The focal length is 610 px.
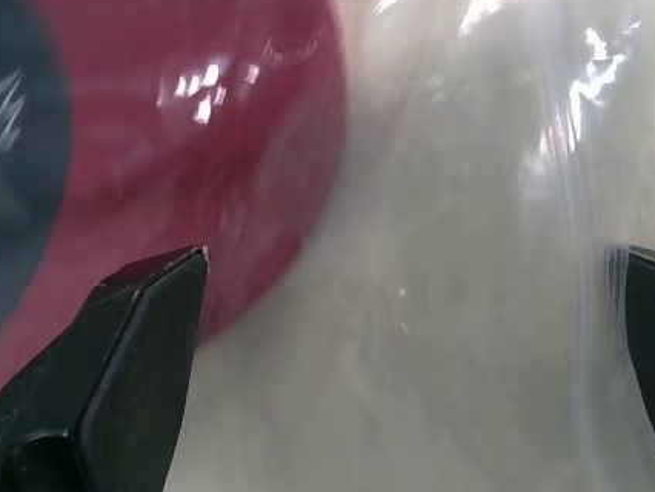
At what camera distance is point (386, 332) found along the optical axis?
0.347ft

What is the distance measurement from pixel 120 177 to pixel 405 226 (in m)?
0.06

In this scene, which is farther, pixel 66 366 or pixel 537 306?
pixel 537 306

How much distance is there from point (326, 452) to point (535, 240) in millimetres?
54

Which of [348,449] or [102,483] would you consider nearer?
[102,483]

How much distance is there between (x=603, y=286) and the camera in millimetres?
98

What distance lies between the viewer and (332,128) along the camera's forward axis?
0.11 meters

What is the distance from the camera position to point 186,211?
117mm

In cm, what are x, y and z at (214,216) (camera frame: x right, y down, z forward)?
(-2.1, -0.6, 11.5)

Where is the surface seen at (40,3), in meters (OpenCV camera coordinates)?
(-0.056, -0.047, 0.120)

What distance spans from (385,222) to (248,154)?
2.8 cm

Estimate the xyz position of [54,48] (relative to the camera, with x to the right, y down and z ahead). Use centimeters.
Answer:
(-5.3, -3.9, 12.0)

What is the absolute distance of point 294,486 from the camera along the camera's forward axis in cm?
11.2

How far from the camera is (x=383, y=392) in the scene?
0.11 meters

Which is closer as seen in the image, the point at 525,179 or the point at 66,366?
the point at 66,366

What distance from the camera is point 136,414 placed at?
7.3 cm

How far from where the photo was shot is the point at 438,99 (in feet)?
0.35

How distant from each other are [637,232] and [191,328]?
72 millimetres

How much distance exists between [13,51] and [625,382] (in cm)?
12.9

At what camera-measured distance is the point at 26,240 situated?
124 millimetres
